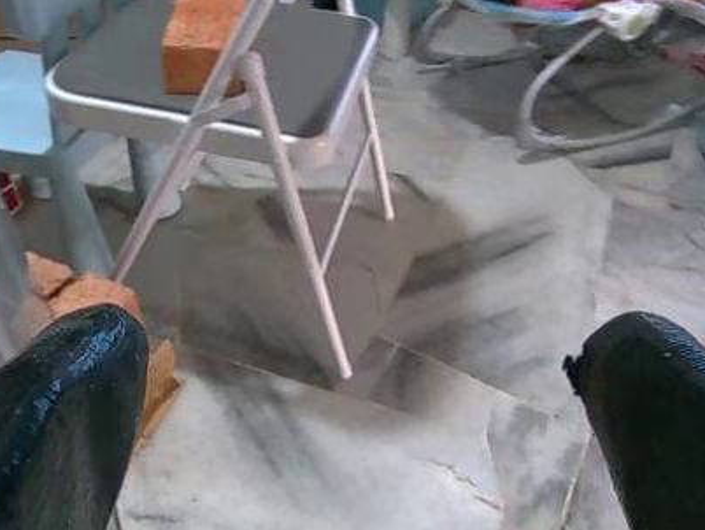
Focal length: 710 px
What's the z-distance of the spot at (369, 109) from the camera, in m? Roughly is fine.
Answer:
1.26 meters.
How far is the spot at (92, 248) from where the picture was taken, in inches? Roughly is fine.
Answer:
45 inches.
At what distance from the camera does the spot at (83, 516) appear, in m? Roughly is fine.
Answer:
0.08 meters.
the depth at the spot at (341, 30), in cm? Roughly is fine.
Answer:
108 centimeters.
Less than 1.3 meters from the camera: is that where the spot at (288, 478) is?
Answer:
Yes.
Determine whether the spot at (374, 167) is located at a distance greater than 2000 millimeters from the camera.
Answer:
No.
